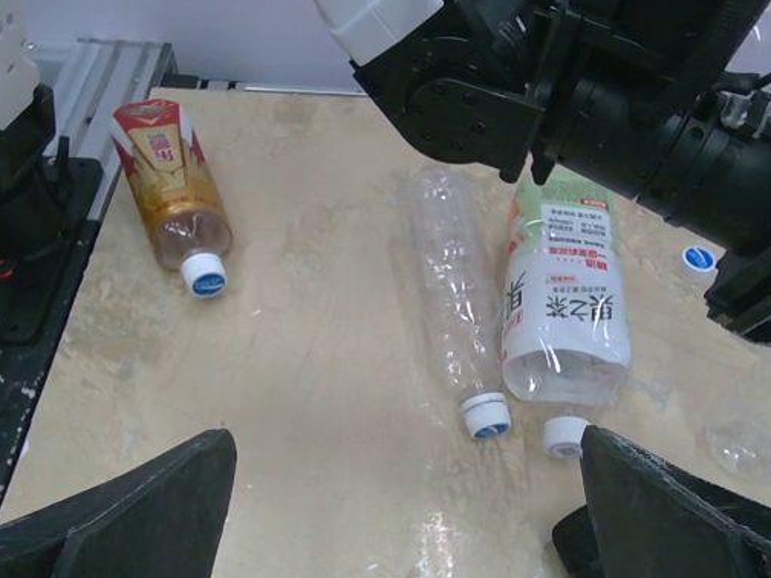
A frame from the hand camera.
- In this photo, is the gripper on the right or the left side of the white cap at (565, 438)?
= left
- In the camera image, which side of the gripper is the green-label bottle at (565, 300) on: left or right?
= right
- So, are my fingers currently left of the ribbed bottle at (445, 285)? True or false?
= True.
